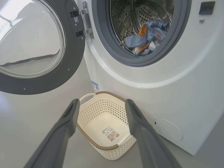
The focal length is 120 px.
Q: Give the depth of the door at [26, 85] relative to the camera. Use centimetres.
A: Maybe 42.0 centimetres.
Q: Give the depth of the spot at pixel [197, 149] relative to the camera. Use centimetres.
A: Maybe 36.5 centimetres.
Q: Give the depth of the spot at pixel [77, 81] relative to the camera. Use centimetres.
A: Maybe 96.3 centimetres.
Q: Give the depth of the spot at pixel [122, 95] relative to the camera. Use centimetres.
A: Maybe 51.9 centimetres.
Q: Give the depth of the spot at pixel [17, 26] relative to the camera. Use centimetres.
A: Maybe 32.8 centimetres.
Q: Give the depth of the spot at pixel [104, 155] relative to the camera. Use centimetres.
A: Maybe 36.7 centimetres.
